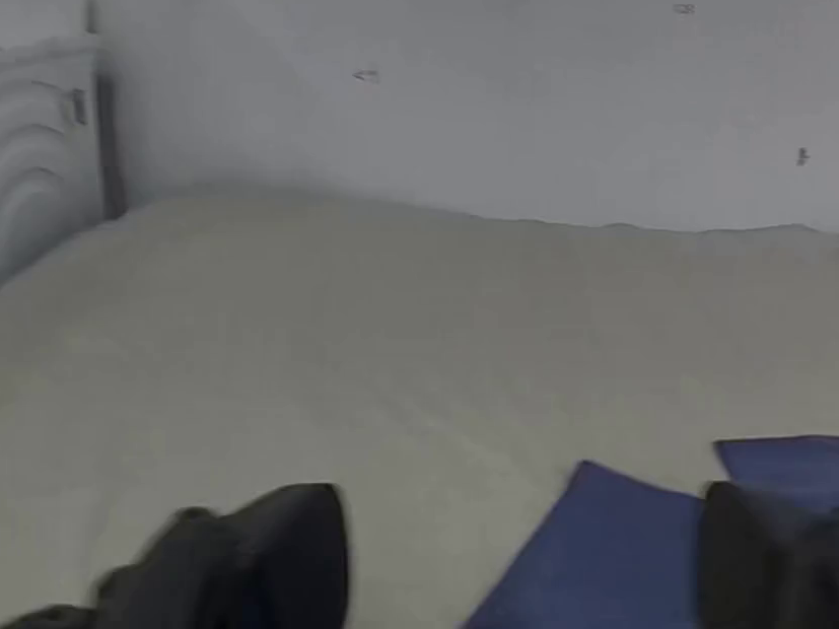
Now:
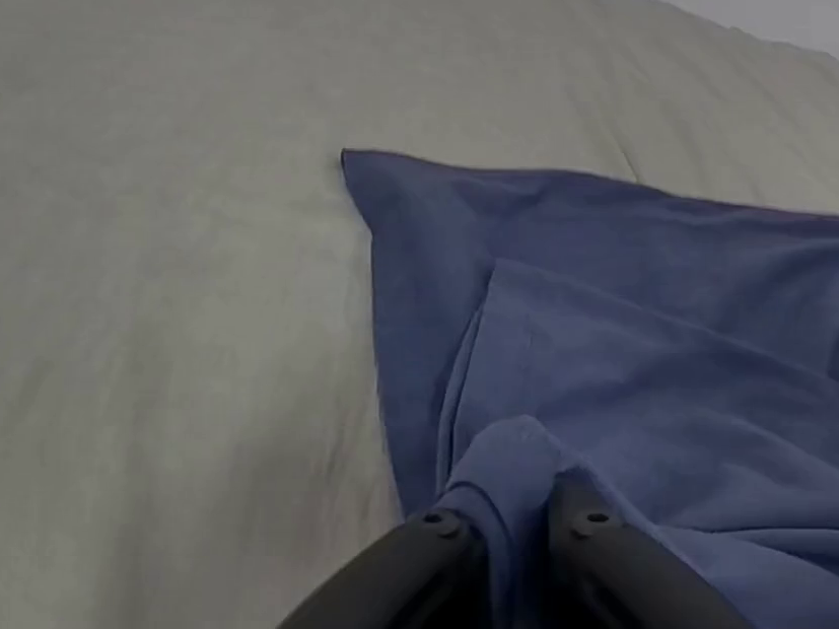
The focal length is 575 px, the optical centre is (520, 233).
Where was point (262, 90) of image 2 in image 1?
[308, 477]
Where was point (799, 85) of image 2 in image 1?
[763, 294]
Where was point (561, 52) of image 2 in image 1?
[538, 358]
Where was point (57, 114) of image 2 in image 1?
[161, 517]
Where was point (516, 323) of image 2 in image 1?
out of view
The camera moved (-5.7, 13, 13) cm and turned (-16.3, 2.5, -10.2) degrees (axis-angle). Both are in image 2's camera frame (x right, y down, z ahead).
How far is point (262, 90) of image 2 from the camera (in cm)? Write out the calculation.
Same point in image 1: (308, 477)
Lens distortion: too large to triangulate
Estimated depth ≈ 33.2 cm
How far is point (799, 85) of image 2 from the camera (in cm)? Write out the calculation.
Same point in image 1: (763, 294)
Lens distortion: too large to triangulate
Estimated depth ≈ 77.4 cm
